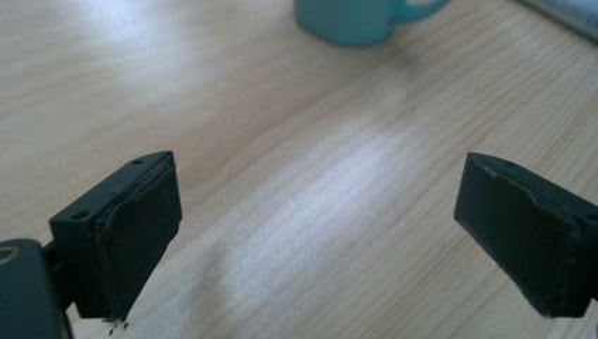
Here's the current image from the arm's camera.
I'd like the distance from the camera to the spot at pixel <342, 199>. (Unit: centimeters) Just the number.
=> 14.0
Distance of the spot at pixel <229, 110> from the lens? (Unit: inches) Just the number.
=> 6.5
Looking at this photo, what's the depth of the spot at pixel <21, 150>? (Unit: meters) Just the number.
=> 0.145
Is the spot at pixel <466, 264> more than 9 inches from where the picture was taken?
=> no
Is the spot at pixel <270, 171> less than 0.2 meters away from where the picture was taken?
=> yes
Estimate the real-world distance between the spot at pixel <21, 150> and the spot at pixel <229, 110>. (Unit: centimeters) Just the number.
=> 9.9
